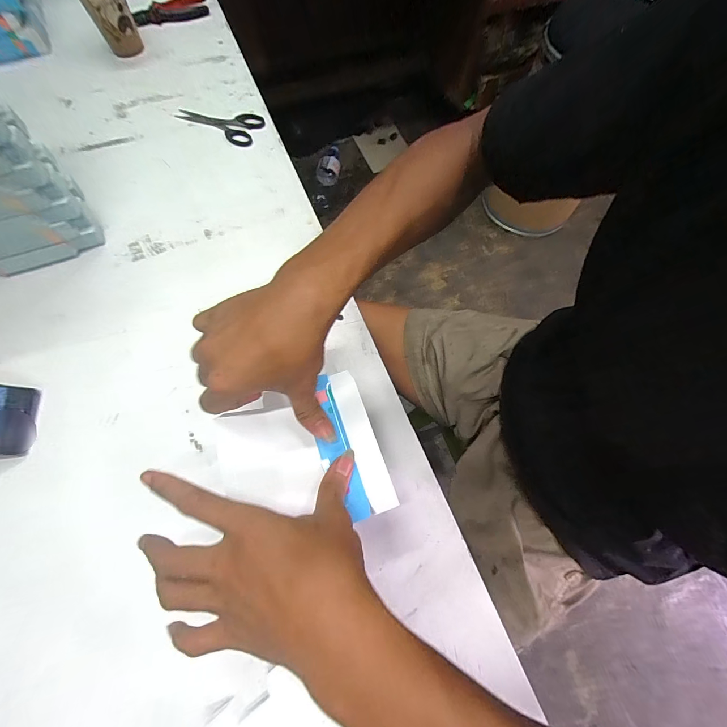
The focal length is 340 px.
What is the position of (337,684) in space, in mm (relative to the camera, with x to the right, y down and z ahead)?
(-13, 158, 168)

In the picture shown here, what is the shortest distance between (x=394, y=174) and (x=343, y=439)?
8.90 inches

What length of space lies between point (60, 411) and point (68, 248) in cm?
23.0

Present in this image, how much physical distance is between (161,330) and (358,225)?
1.025 feet

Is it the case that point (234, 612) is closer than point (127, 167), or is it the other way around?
point (234, 612)

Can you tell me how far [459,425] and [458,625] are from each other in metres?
0.258

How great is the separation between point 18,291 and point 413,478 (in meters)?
0.554

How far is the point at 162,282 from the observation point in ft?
1.521

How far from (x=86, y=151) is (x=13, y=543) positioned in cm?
58.8

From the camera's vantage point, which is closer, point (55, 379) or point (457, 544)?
point (457, 544)

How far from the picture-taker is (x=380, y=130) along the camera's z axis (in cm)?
147.8

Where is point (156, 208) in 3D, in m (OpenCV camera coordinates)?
(-0.302, -0.226, 0.497)

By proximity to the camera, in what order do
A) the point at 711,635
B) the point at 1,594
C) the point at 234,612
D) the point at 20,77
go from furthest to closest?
the point at 711,635
the point at 20,77
the point at 1,594
the point at 234,612

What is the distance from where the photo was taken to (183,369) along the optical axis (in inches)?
16.30

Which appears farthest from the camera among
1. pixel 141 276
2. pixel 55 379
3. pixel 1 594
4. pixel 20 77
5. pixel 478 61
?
pixel 478 61

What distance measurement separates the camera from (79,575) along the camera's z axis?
333mm

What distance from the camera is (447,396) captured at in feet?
1.680

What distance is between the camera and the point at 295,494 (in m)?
0.276

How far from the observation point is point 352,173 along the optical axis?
1456 mm

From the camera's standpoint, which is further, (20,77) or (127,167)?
(20,77)

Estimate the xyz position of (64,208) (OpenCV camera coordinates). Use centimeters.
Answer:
(-37.5, -19.5, 42.8)

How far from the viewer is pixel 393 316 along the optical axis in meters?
0.571

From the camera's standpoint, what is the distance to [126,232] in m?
0.491
